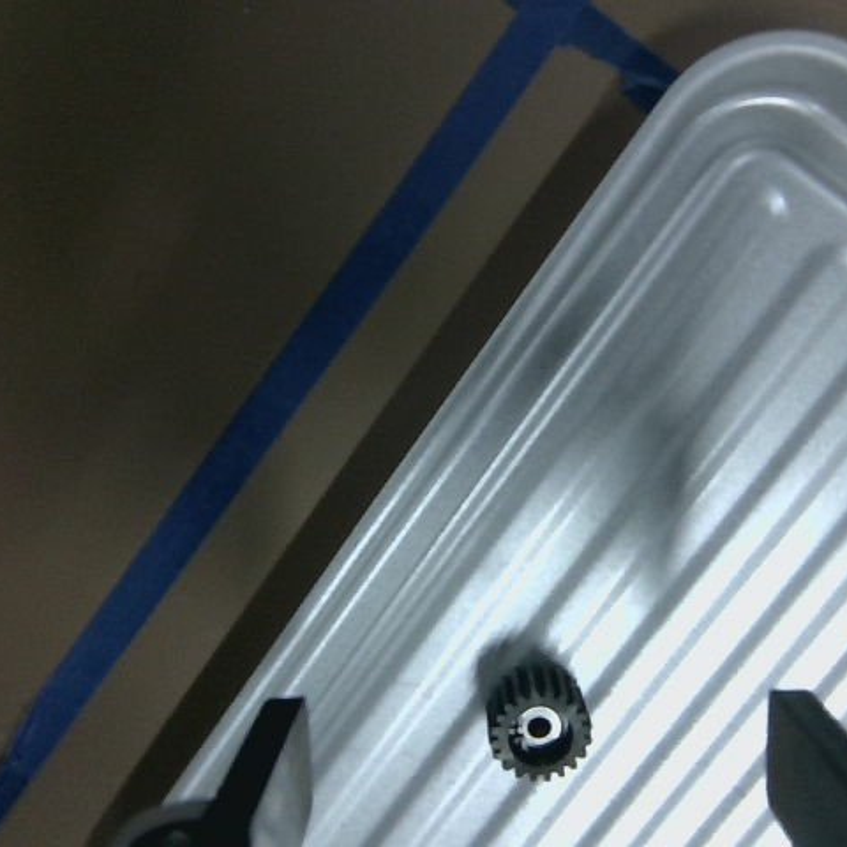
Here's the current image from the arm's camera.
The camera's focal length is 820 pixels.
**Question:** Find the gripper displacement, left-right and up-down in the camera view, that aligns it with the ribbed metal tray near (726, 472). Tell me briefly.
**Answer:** Just 4.0 cm to the right and 4.6 cm up.

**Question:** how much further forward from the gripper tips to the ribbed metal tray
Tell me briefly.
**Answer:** About 1.4 cm along the axis.

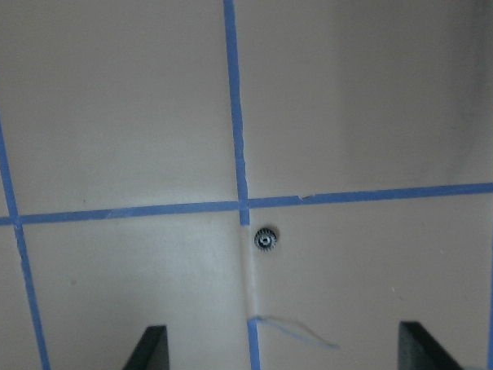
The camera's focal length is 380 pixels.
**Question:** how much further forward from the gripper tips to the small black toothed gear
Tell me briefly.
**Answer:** About 21.8 cm along the axis.

